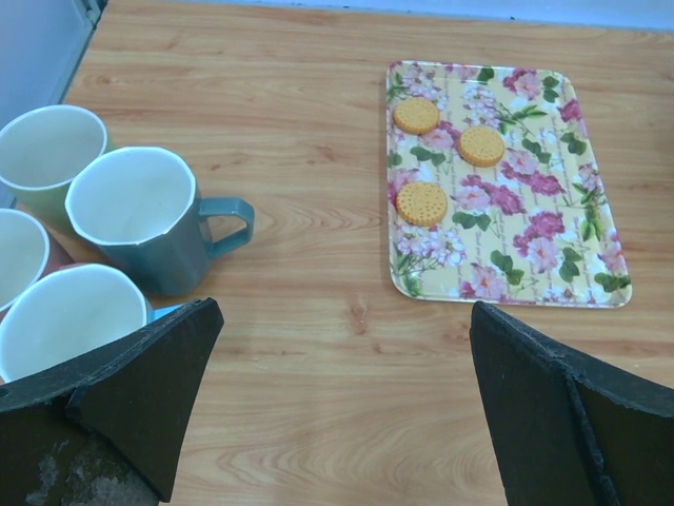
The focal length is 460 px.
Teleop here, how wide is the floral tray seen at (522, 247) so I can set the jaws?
21.3 centimeters.
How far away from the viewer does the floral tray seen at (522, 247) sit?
42.2 centimeters.
